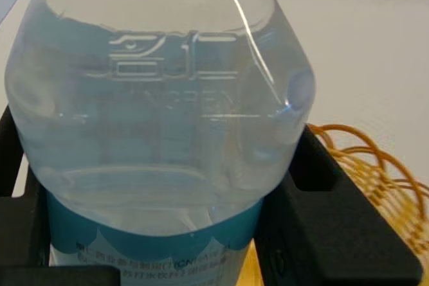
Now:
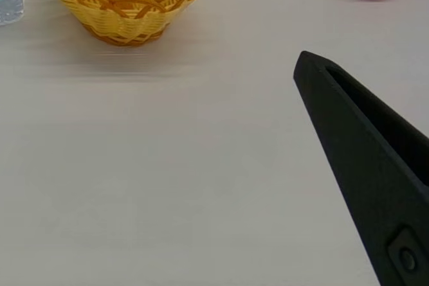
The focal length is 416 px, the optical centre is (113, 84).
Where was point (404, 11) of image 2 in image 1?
out of view
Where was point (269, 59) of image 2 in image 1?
out of view
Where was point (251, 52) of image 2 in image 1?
out of view
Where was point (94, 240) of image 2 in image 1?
out of view
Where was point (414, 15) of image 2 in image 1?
out of view
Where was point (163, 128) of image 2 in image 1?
out of view
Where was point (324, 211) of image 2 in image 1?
out of view
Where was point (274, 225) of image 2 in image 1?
out of view
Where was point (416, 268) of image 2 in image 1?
on the gripper
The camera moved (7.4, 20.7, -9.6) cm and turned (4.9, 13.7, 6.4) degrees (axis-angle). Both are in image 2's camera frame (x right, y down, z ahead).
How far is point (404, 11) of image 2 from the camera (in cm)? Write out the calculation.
Match in image 1: out of view, so can't triangulate
Estimated depth ≈ 32.7 cm
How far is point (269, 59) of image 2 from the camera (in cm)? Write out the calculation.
Match in image 1: out of view, so can't triangulate
Estimated depth ≈ 28.5 cm
